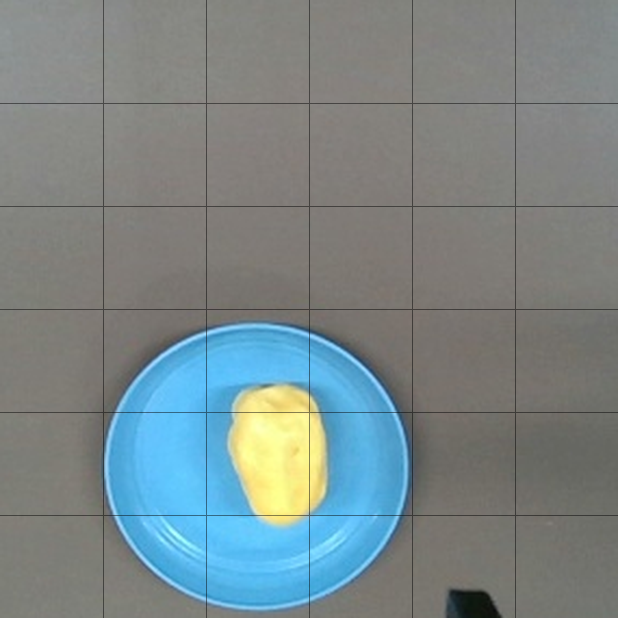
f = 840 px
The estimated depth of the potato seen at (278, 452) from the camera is 508 mm.
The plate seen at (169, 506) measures 199 mm across.
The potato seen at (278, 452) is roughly 59 mm across.
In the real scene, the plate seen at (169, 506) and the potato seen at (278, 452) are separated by 105 mm, point to point.
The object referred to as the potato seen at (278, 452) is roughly 89 mm long.
